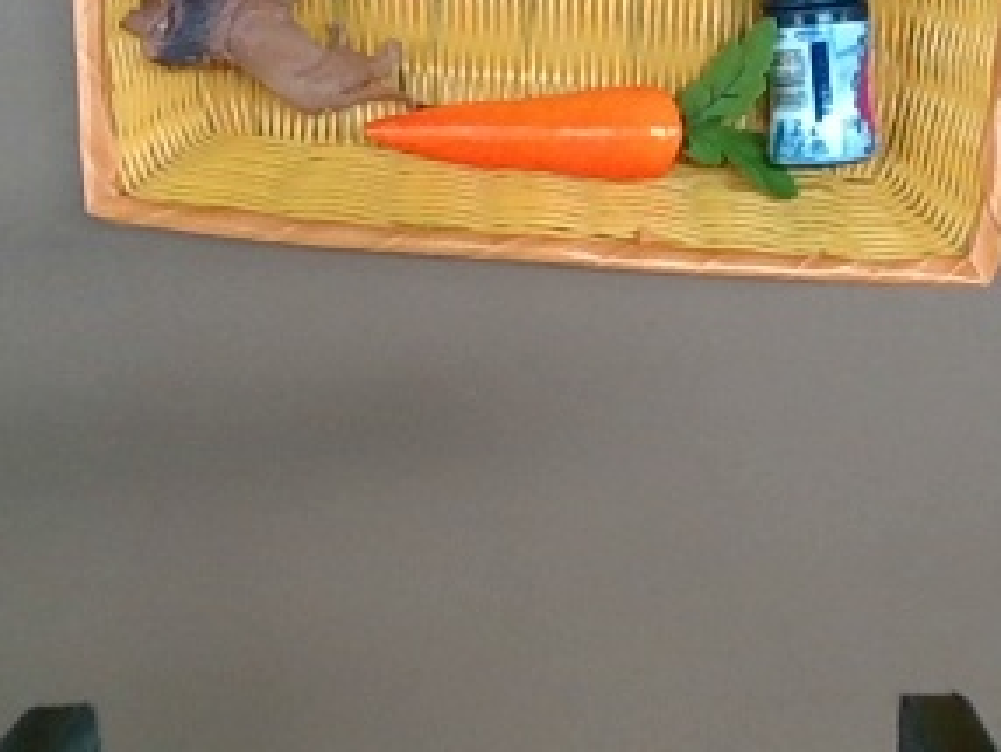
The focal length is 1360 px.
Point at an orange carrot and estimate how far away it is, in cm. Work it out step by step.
Position in the image: (614, 131)
Edge pixels: (369, 132), (684, 132)
Size in the image = 684 - 369 = 315 px
Real size ≈ 14.1 cm
Depth = focal length × real size / size in the image = 1360 × 14.1 / 315 = 60.9 cm
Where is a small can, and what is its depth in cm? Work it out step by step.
Position in the image: (824, 64)
Edge pixels: (771, 77), (869, 72)
Size in the image = √((869 - 771)² + (77 - 72)²) = 98 px
Real size ≈ 4.2 cm
Depth = focal length × real size / size in the image = 1360 × 4.2 / 98 = 58.3 cm
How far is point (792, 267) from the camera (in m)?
0.585
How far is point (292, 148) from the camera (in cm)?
61.3
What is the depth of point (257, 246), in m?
0.640
